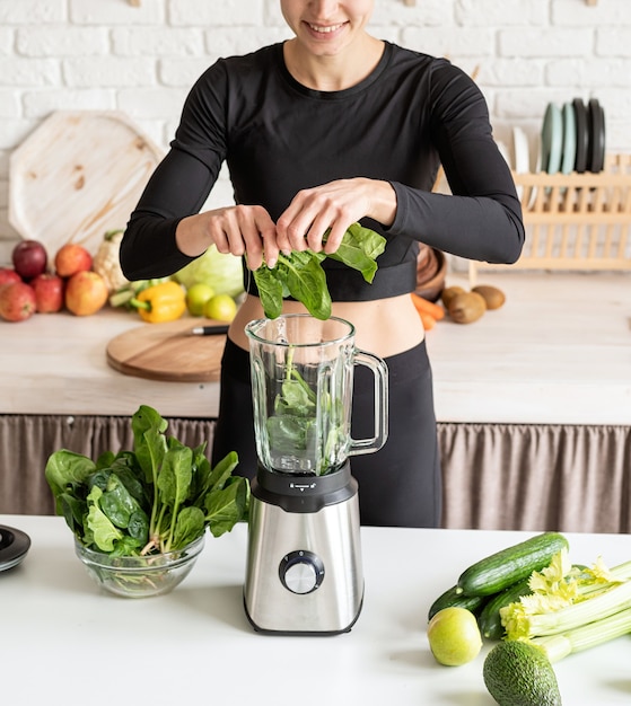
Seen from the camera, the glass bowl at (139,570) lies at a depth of 180.3 cm.
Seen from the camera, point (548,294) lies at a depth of 337.7 cm.
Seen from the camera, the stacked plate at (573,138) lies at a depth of 327.9 cm.
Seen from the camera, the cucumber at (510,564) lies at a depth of 178.0 cm.
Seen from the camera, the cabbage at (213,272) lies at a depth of 324.0 cm.
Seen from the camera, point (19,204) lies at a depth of 350.3 cm.
